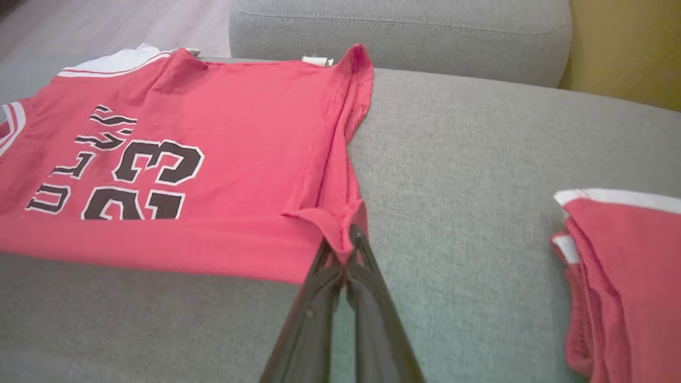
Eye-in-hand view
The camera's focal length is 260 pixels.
* **the surface at <621, 331> distance from viewpoint:** 11.3 cm
* **the surface at <441, 135> depth from viewpoint:** 22.0 cm
* **camera range to the surface at <479, 347>:** 14.9 cm
* **the surface at <129, 311>/the surface at <416, 59> farther from lens:** the surface at <416, 59>
* **est. distance the surface at <416, 59> to the surface at <479, 347>:** 38.4 cm
* **the surface at <498, 322> camera distance:** 15.4 cm
